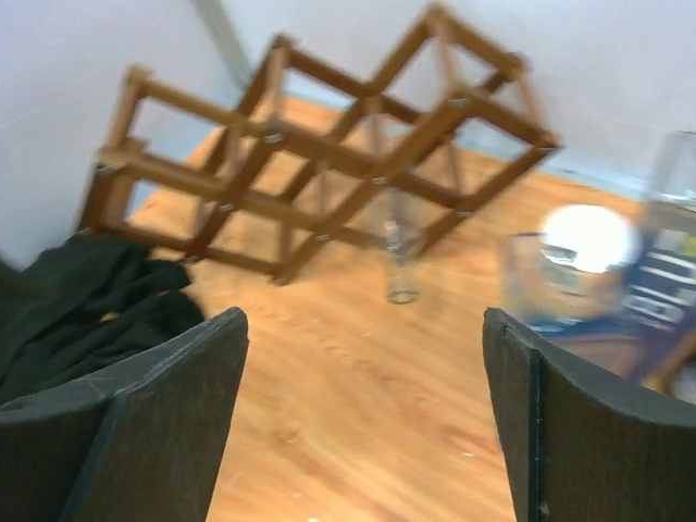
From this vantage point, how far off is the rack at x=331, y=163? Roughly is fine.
41 centimetres.
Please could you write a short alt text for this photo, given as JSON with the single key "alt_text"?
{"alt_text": "View between two dark gripper fingers of a lattice-style wooden rack on a table, with dark cloth on the left and clear and blue items on the right."}
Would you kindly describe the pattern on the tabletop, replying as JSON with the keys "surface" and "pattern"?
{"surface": "tabletop", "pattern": "wood grain with darker knots"}
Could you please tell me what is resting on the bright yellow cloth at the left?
The cloth at the left is actually dark, nearly black, rather than bright yellow.
